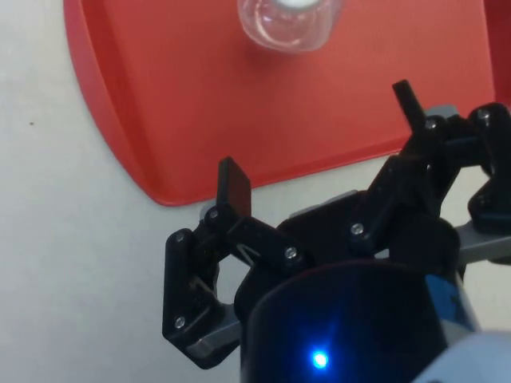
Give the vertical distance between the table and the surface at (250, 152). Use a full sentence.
Measured up from the table, the surface at (250, 152) is at 0.0 centimetres.
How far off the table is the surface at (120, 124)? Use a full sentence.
Measured up from the table, the surface at (120, 124) is at 3.1 centimetres.
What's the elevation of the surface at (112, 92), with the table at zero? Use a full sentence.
The surface at (112, 92) is 2.7 centimetres above the table.
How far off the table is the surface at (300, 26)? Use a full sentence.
The surface at (300, 26) is 18.5 centimetres above the table.
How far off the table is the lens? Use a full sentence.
The lens's height over the table is 46.5 centimetres.
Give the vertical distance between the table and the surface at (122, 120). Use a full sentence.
Measured up from the table, the surface at (122, 120) is at 2.7 centimetres.
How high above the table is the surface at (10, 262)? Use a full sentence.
Measured up from the table, the surface at (10, 262) is at 0.0 centimetres.
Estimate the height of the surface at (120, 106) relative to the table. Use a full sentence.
Measured up from the table, the surface at (120, 106) is at 2.4 centimetres.
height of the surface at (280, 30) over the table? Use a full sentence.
Relative to the table, the height of the surface at (280, 30) is 17.7 centimetres.
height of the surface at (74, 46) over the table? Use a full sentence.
The surface at (74, 46) is 3.1 centimetres above the table.
